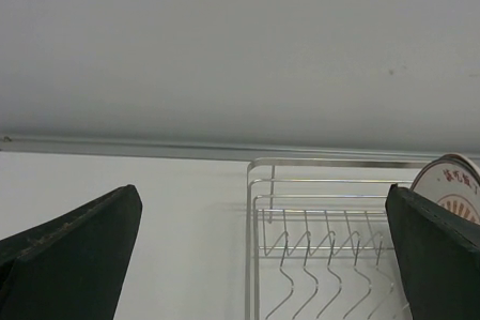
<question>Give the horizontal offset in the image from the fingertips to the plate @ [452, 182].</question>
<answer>Around 8.0 inches to the right.</answer>
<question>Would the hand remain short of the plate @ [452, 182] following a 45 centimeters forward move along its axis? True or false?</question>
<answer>False.</answer>
